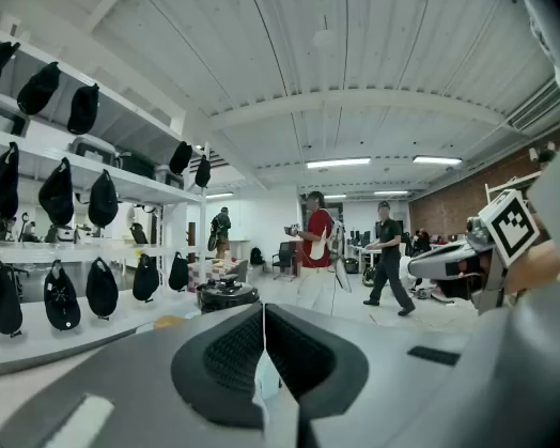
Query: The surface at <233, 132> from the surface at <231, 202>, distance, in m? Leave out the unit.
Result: 3.02
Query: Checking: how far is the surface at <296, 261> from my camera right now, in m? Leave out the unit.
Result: 4.47
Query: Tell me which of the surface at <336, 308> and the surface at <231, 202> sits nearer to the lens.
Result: surface at <336, 308>
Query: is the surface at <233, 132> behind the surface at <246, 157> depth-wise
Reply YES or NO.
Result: NO
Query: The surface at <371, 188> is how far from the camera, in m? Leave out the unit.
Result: 4.95
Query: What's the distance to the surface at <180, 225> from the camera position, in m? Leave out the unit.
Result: 1.53
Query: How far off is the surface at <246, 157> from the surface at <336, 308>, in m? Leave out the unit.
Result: 3.53
